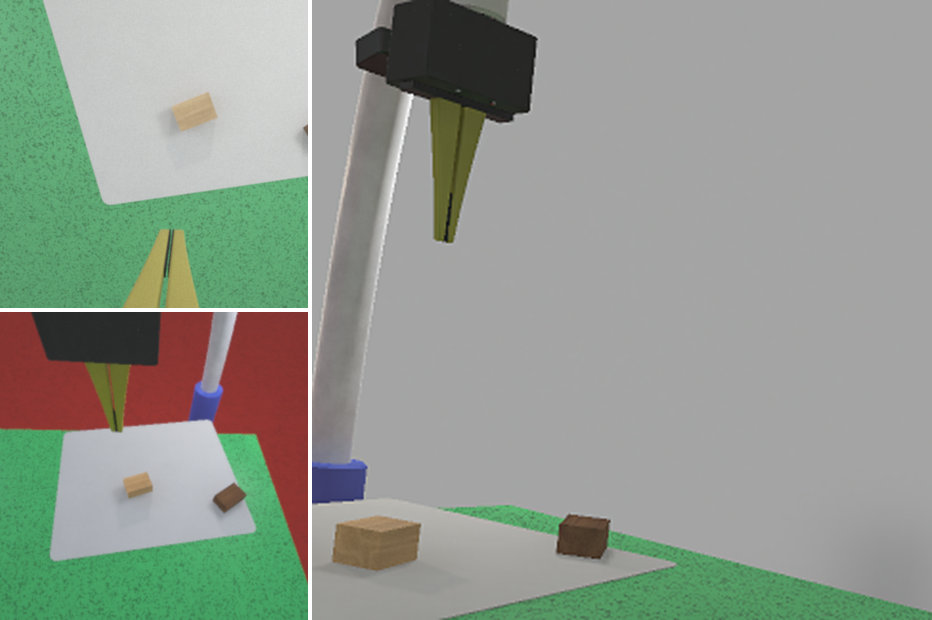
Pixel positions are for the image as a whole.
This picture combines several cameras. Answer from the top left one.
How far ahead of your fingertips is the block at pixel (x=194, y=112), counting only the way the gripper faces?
0.213 meters.
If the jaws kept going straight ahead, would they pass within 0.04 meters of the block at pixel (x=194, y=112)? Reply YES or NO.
NO.
